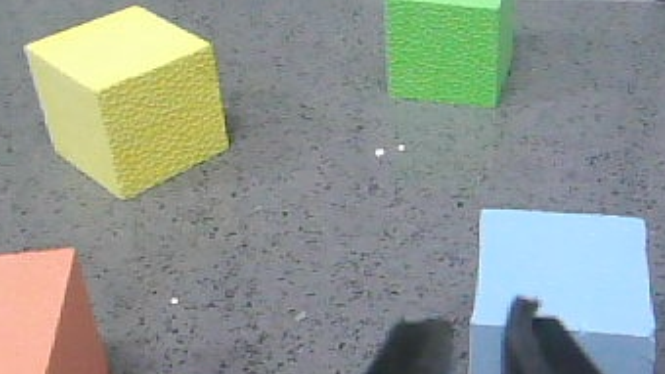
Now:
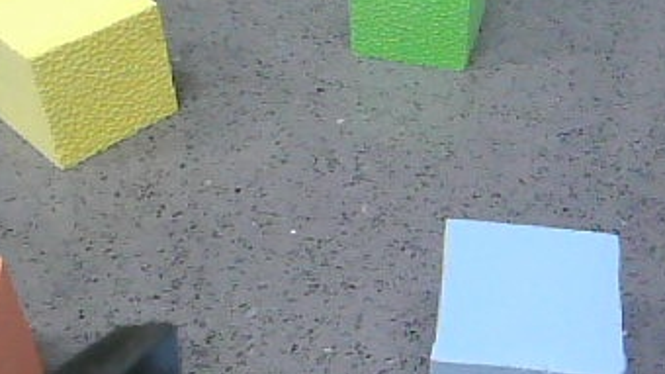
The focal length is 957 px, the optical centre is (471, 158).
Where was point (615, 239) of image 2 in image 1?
[641, 224]
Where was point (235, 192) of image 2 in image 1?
[283, 215]
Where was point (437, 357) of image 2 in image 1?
[476, 322]
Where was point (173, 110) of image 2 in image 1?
[224, 147]
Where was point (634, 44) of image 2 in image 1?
[656, 80]
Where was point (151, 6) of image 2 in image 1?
[206, 47]
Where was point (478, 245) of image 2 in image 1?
[511, 229]
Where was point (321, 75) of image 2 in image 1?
[361, 115]
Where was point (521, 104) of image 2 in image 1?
[550, 134]
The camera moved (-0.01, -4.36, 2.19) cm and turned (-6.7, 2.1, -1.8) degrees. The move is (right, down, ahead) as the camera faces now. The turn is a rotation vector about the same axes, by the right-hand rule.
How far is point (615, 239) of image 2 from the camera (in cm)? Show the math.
In image 1: (641, 224)
Lens distortion: small
Corrected for the turn = (641, 224) rotated by (6.7, -2.1, 1.8) degrees = (604, 117)
Disparity in y = 117 - 239 = -122 px
Pixels from centre = 117 - 158 = -41 px
Depth = (focal length * move down - pixels from centre * move ahead) / disparity = (957 * (-4.36) - (-41) * 2.19) / (-122) = (-4172.52 - (-89.79)) / (-122) = -4082.73 / (-122) = 33.5 cm
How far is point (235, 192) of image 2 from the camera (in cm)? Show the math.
In image 1: (283, 215)
Lens distortion: small
Corrected for the turn = (283, 215) rotated by (6.7, -2.1, 1.8) degrees = (246, 96)
Disparity in y = 96 - 192 = -96 px
Pixels from centre = 96 - 158 = -62 px
Depth = (focal length * move down - pixels from centre * move ahead) / disparity = (957 * (-4.36) - (-62) * 2.19) / (-96) = (-4172.52 - (-135.78)) / (-96) = -4036.74 / (-96) = 42.0 cm
